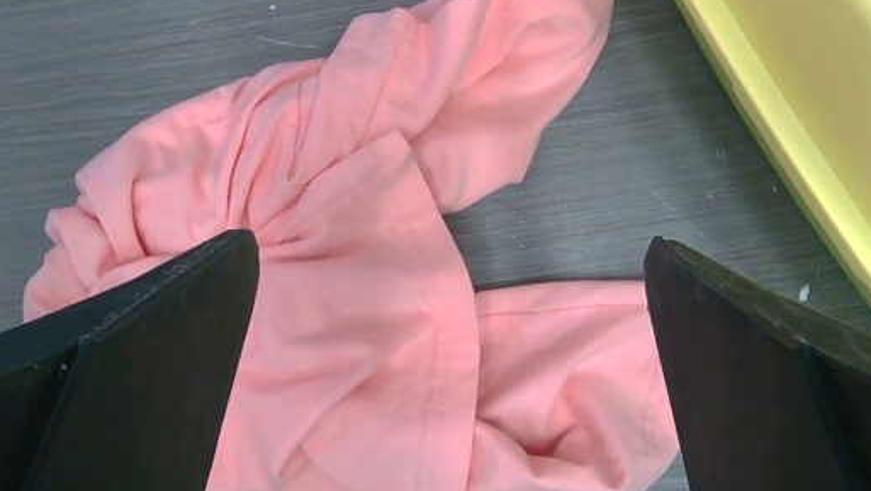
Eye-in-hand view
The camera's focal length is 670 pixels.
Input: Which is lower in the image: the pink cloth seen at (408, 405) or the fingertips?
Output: the pink cloth seen at (408, 405)
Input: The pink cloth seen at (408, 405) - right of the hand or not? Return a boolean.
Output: false
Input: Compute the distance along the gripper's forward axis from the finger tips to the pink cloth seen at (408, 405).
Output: 3.5 centimeters
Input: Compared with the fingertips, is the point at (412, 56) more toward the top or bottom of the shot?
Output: top
